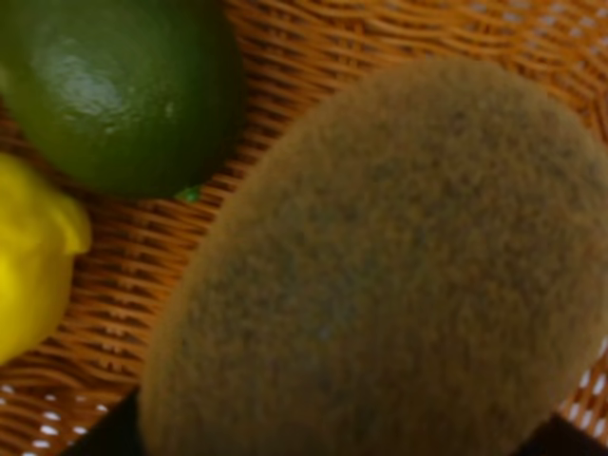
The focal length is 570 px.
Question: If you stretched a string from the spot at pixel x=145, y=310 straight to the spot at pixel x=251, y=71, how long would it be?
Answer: 0.092 metres.

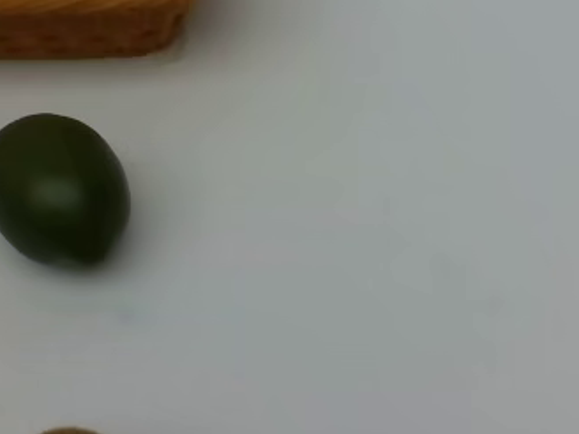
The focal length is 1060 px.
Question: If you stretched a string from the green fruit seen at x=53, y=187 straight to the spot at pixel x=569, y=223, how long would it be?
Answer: 0.224 metres.

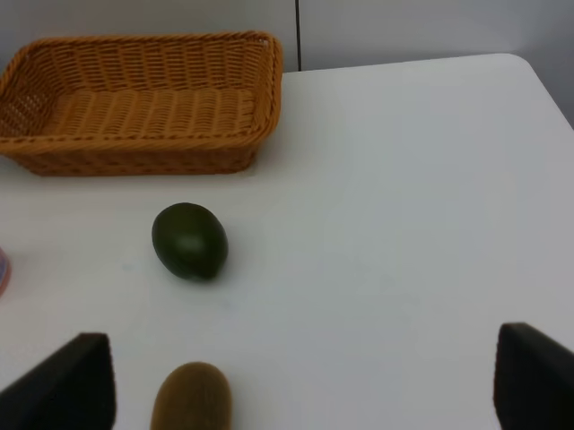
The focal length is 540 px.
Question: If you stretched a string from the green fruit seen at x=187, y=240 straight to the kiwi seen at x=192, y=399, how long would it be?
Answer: 0.129 metres.

